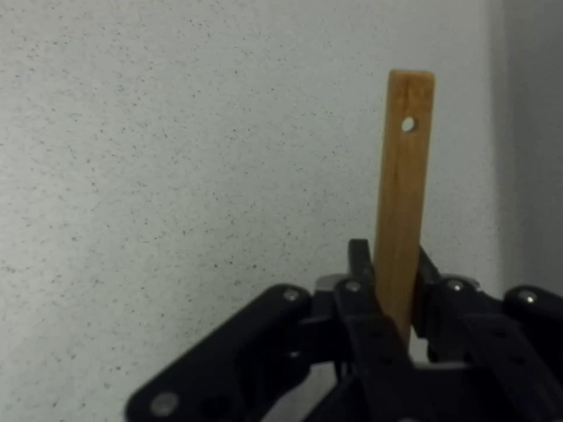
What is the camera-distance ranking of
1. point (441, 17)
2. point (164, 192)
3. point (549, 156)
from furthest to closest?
point (441, 17), point (549, 156), point (164, 192)

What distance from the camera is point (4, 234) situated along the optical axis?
22.5cm

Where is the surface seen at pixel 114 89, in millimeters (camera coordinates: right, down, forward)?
(-107, -79, 282)

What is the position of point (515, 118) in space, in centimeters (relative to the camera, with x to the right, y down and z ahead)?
(29.7, -11.8, 53.5)

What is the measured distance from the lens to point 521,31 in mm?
592

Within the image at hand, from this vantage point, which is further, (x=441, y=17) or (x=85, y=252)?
(x=441, y=17)

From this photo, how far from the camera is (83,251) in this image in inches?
9.50

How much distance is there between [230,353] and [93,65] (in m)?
0.25

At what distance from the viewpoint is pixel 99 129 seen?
10.58 inches

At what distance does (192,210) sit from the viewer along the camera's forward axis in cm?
28.2

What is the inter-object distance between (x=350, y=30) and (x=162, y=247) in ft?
1.01

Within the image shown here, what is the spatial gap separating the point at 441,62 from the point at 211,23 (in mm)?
301

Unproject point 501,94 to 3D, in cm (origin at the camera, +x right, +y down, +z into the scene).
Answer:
(28.8, -15.4, 55.2)

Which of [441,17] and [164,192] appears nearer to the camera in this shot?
[164,192]

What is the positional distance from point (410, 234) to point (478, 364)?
51mm

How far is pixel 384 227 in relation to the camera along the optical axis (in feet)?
0.44

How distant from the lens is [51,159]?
248mm

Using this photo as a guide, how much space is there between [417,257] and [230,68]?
252mm

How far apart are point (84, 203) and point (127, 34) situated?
0.13 meters

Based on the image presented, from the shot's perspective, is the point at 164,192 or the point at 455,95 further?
the point at 455,95

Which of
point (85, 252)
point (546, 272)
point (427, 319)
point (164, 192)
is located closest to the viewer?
point (427, 319)

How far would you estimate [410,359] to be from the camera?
89 millimetres

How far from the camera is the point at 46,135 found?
0.824ft
